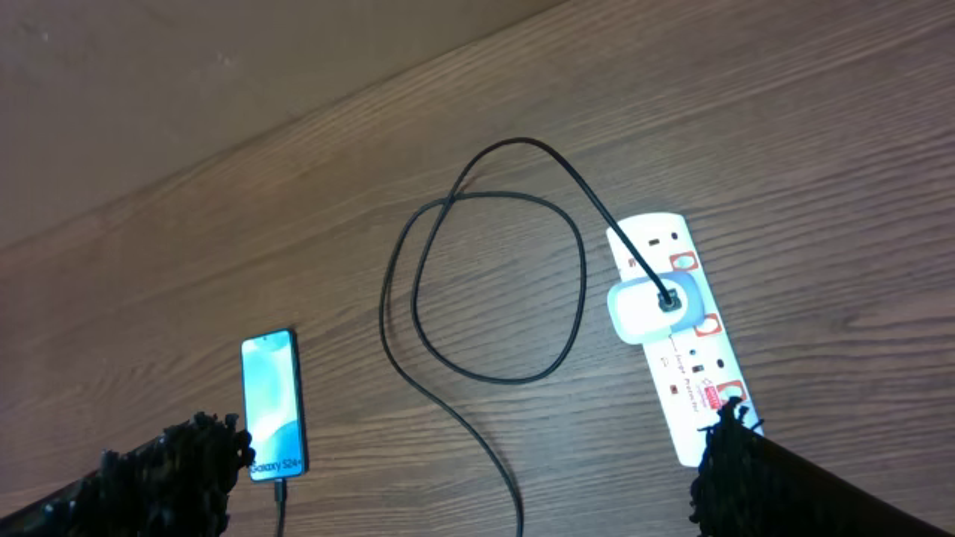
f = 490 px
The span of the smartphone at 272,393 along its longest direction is 15.7 centimetres.
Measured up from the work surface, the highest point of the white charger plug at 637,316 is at 5.9 centimetres.
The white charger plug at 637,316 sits 37.6 centimetres from the camera.
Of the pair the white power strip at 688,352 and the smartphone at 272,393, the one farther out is the smartphone.
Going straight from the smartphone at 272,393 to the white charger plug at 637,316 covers 40.2 centimetres.
